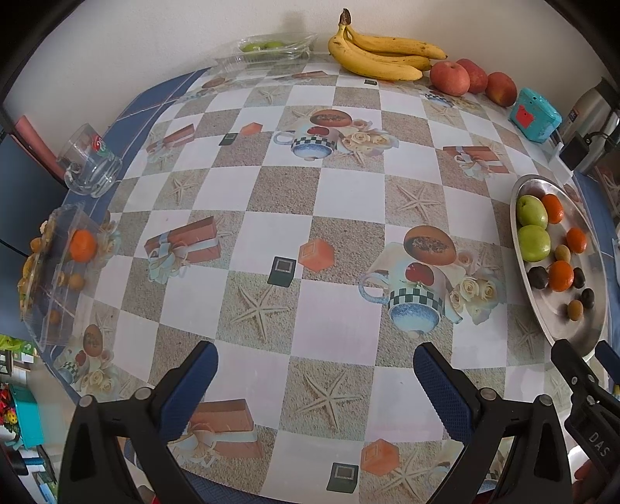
What's the camera depth reading for the surface at (264, 110)? A rough figure will do.
=> I'd estimate 273 millimeters.
Find how much deeper the surface at (230, 220) is than the surface at (194, 423) in this image. A rough figure will do.
=> Estimated 62 millimeters.
What's the as-the-crow-flies distance from the surface at (264, 110) to the surface at (230, 220)? A rough figure will do.
=> Around 186 millimeters, point to point.
